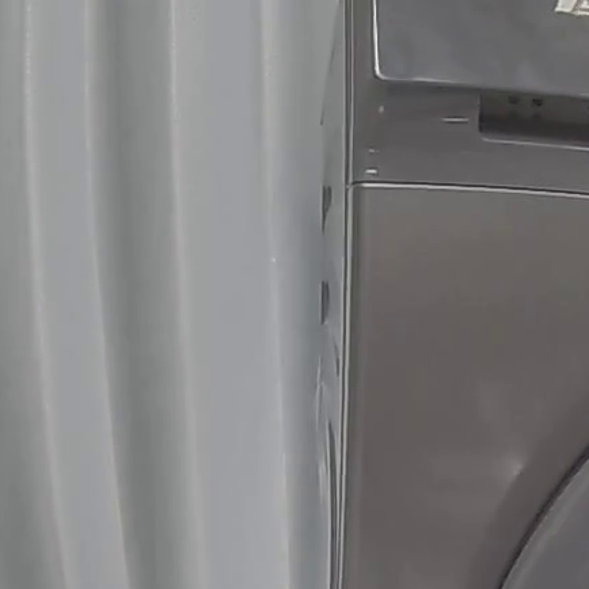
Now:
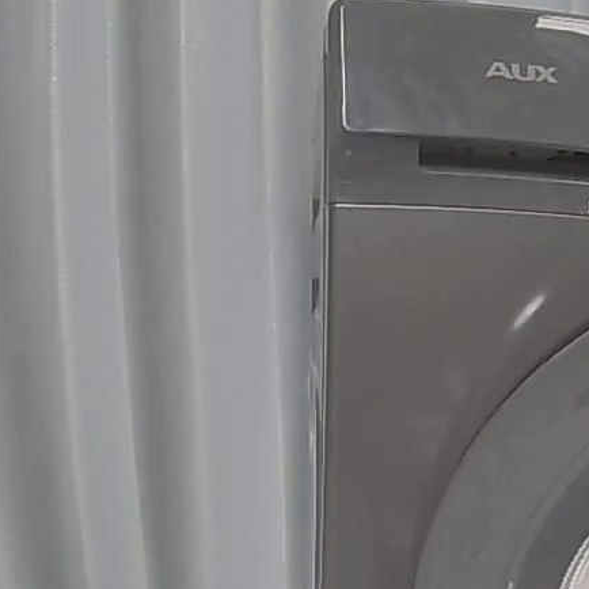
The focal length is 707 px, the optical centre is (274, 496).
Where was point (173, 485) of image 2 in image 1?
[163, 513]
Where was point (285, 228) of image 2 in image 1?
[290, 223]
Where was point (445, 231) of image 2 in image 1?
[513, 221]
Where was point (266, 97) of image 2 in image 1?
[269, 73]
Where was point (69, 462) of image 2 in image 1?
[48, 486]
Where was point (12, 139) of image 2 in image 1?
out of view
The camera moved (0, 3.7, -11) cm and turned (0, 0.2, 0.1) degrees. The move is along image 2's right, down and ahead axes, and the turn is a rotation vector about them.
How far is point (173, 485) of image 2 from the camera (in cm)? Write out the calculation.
In image 1: (163, 513)
Lens distortion: small
With the camera's turn undone = (163, 513) rotated by (0, -0.2, -0.1) degrees = (160, 513)
Disparity in y = 513 − 485 = 28 px
Pixels from centre = 513 − 496 = 17 px
Depth = (focal length × move down − pixels from centre × move ahead) / disparity = (707 × 3.7 − 17 × (-11)) / 28 = (2615.9 − (-187)) / 28 = 2802.9 / 28 = 100.1 cm
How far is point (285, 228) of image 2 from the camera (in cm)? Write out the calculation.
In image 1: (290, 223)
Lens distortion: too large to triangulate
Estimated depth ≈ 85.6 cm
